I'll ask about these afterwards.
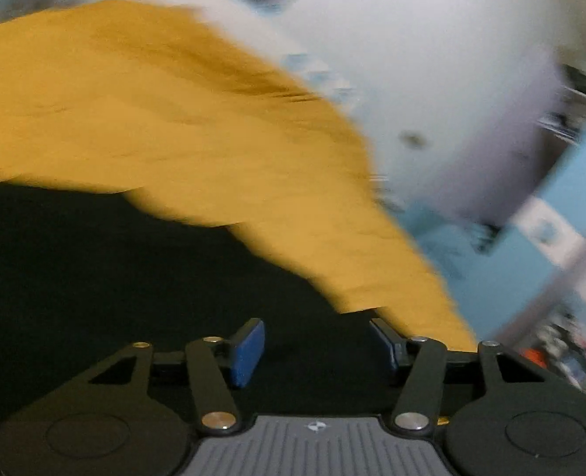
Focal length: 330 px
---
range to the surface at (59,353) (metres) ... 0.19
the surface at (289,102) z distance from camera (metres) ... 1.30
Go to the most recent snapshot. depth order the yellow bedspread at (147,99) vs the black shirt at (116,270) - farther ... yellow bedspread
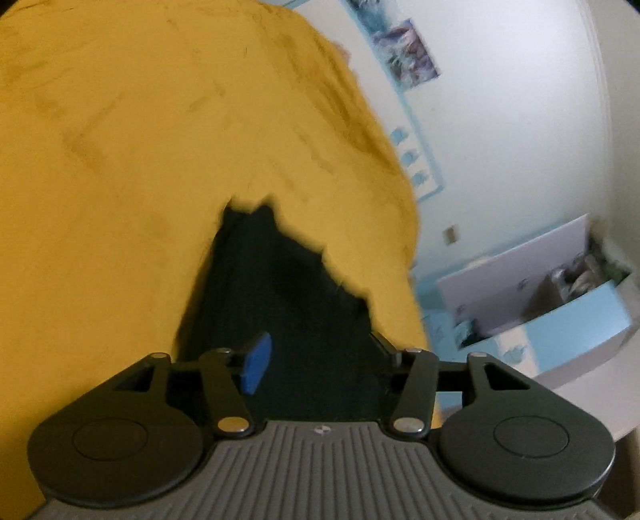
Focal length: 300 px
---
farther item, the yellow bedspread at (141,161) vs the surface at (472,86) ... surface at (472,86)
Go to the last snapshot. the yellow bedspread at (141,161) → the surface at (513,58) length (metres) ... 1.92
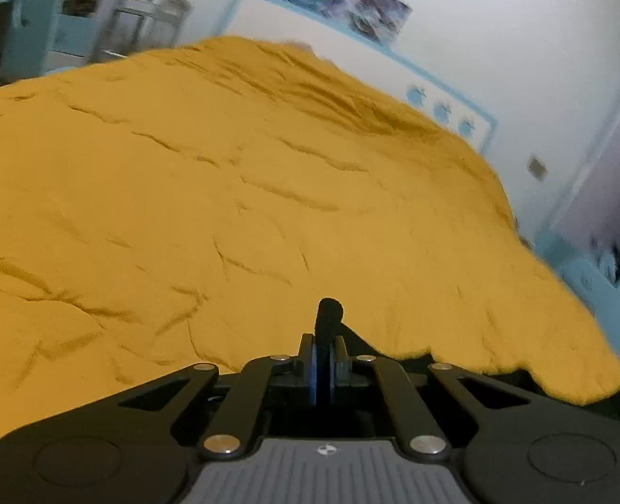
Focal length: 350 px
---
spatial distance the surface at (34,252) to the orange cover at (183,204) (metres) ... 0.17
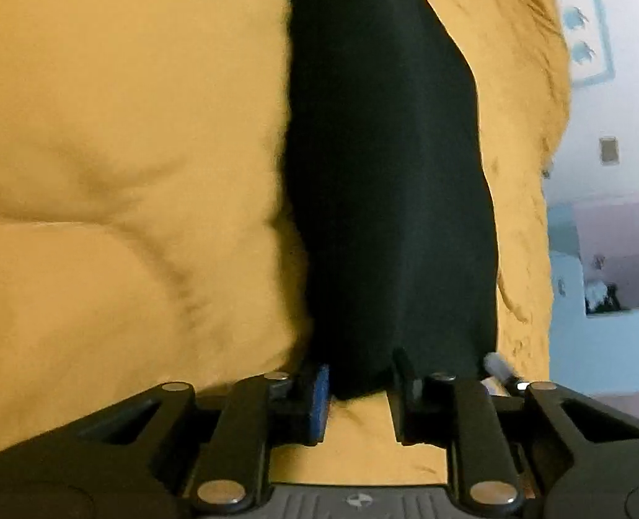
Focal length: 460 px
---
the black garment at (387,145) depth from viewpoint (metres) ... 0.18
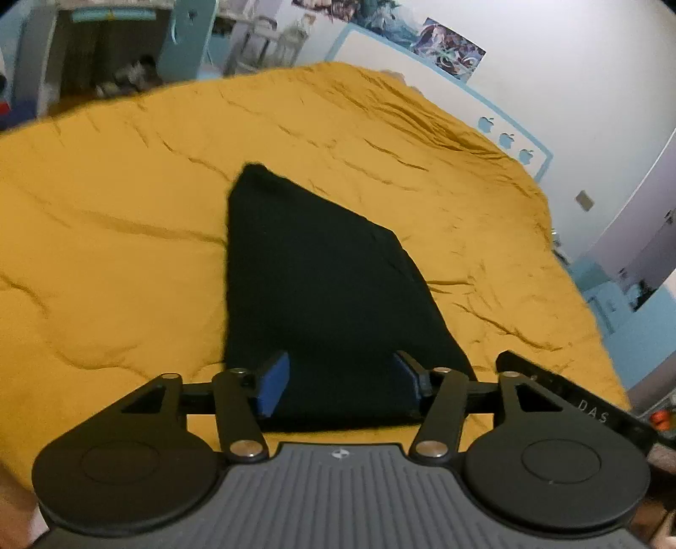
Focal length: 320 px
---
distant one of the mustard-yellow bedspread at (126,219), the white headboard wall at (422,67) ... white headboard wall
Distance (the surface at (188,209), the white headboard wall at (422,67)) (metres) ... 1.66
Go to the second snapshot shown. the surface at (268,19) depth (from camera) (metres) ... 0.78
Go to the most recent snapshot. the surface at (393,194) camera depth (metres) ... 0.67
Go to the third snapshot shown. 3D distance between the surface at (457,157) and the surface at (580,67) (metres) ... 1.06
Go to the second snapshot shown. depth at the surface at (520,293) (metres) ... 1.82
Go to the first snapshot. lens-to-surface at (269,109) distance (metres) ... 1.20
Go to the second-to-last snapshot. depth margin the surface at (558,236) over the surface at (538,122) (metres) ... 0.62
